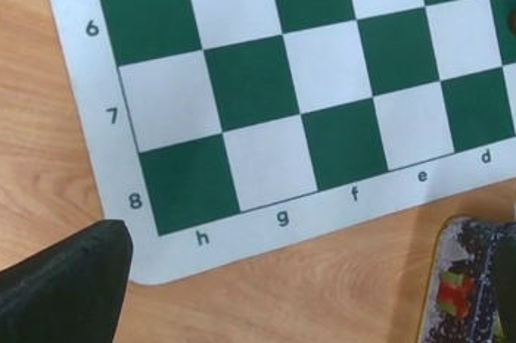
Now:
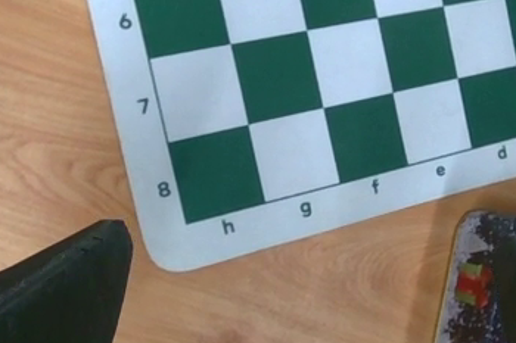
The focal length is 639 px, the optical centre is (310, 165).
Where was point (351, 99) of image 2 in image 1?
[329, 104]
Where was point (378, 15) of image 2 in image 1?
[356, 17]
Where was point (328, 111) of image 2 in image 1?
[304, 117]
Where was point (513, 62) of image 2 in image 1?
[498, 63]
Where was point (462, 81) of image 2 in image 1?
[444, 84]
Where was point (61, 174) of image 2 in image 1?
[27, 187]
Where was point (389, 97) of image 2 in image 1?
[369, 102]
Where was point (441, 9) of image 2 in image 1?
[422, 9]
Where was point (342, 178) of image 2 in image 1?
[320, 186]
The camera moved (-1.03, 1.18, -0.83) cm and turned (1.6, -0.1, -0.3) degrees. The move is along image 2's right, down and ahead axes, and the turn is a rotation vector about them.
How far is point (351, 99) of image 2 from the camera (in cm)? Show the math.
Match in image 1: (329, 104)
Lens distortion: small
Without the rotation = (329, 104) rotated by (-1.6, 0.1, 0.3) degrees = (330, 122)
Parallax in y = 122 - 99 = 23 px
Pixels from centre = 122 - 165 = -43 px
Depth = (focal length * move down - pixels from centre * move ahead) / parallax = (639 * 1.18 - (-43) * (-0.83)) / 23 = (754.02 - 35.69) / 23 = 718.33 / 23 = 31.2 cm
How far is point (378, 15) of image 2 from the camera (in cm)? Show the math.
Match in image 1: (356, 17)
Lens distortion: small
Without the rotation = (356, 17) rotated by (-1.6, 0.1, 0.3) degrees = (358, 36)
Parallax in y = 36 - 15 = 21 px
Pixels from centre = 36 - 165 = -129 px
Depth = (focal length * move down - pixels from centre * move ahead) / parallax = (639 * 1.18 - (-129) * (-0.83)) / 21 = (754.02 - 107.07) / 21 = 646.95 / 21 = 30.8 cm
